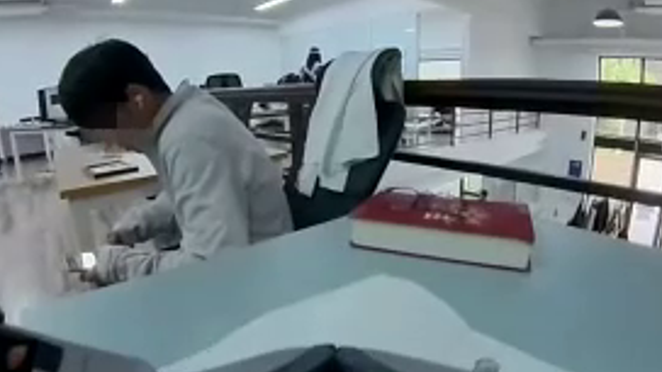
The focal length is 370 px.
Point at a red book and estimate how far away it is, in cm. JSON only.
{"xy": [444, 227], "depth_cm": 52.4}
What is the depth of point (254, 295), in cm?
43.9
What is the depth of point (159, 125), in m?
0.759
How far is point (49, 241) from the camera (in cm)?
240.0
